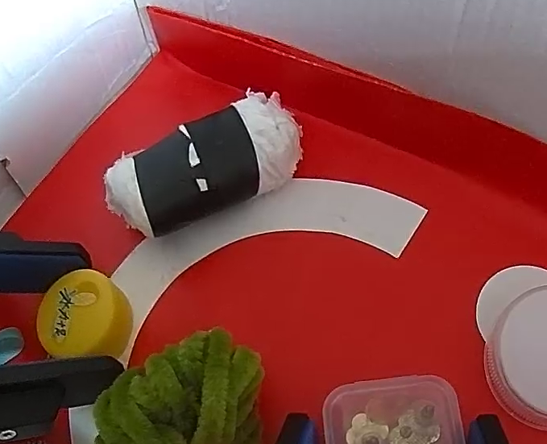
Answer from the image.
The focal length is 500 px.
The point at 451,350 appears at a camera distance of 5.0 in.
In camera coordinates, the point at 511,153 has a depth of 5.2 in.
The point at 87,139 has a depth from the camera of 7.6 in.
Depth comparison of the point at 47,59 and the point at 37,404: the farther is the point at 47,59.
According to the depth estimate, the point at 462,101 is 5.3 in from the camera.
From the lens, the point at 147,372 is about 4.4 in away.
